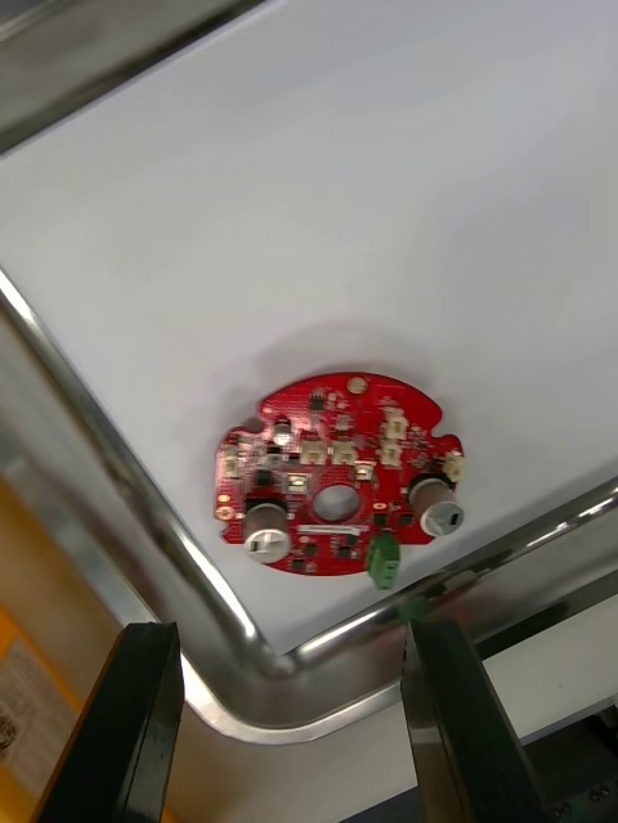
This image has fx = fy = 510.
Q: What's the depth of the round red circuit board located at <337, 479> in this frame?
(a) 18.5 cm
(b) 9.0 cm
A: (a) 18.5 cm
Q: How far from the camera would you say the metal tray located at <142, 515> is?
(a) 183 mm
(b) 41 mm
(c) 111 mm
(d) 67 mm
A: (a) 183 mm
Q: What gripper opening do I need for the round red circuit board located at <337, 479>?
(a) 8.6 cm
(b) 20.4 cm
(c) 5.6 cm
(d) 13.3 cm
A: (a) 8.6 cm
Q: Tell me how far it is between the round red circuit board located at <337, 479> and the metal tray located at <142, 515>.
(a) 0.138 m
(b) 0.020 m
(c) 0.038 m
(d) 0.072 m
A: (d) 0.072 m
